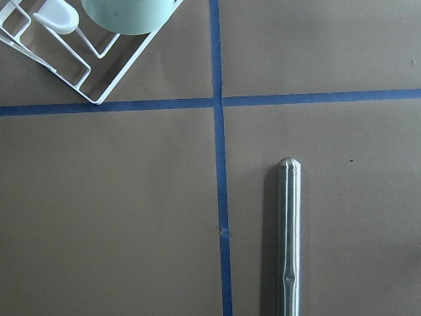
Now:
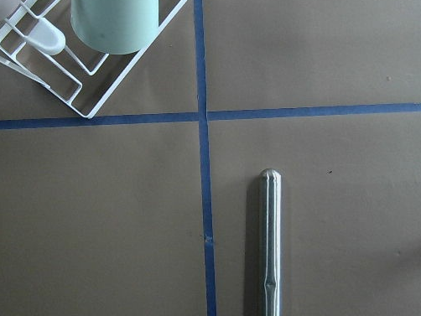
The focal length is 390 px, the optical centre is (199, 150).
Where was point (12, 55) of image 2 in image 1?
[16, 37]
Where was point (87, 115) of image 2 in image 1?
[96, 100]
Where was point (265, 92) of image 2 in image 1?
[284, 77]
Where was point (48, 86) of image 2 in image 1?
[54, 70]
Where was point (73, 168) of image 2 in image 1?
[82, 157]
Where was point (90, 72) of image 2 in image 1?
[100, 55]
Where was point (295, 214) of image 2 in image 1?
[314, 204]
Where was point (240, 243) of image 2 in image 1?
[257, 235]
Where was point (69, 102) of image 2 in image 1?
[77, 87]
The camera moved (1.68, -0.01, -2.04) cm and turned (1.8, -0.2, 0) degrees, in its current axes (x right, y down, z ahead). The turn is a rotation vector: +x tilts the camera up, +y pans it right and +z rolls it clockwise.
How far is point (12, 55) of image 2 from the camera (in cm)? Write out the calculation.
Match in image 1: (16, 37)
Lens distortion: small
With the camera's turn undone = (16, 37) rotated by (-1.8, 0.2, 0) degrees = (19, 50)
Parallax in x = 19 − 12 = 7 px, too small to triangulate
Depth by eye ≈ 41.6 cm
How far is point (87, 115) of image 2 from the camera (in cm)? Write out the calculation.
Match in image 1: (96, 100)
Lens distortion: small
With the camera's turn undone = (96, 100) rotated by (-1.8, 0.2, 0) degrees = (98, 112)
Parallax in x = 98 − 87 = 11 px
Pixels from centre = 98 − 199 = -101 px
Depth = (focal length × move right − pixels from centre × move ahead) ÷ parallax = (390 × 1.68 − (-101) × (-2.04)) ÷ 11 = (655.2 − 206.04) ÷ 11 = 449.16 ÷ 11 = 40.8 cm
